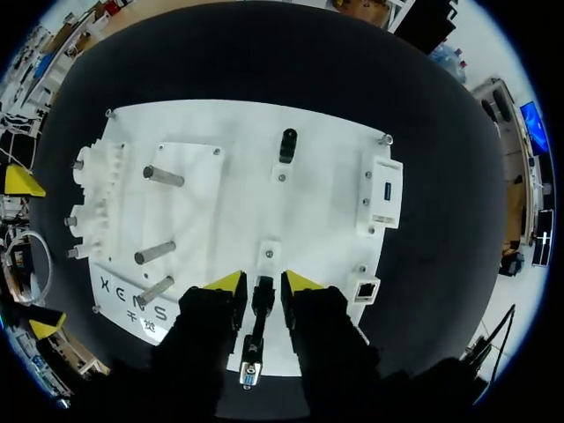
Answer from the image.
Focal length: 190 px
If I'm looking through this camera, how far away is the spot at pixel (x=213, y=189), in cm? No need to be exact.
Approx. 13 cm
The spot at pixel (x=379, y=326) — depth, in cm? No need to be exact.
Approx. 14 cm
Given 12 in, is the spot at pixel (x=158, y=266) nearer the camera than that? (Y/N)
Y
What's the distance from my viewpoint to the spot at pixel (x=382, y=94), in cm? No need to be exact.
Approx. 14 cm
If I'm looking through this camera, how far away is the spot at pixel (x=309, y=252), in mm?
Approx. 133 mm
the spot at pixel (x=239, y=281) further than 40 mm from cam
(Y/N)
Y
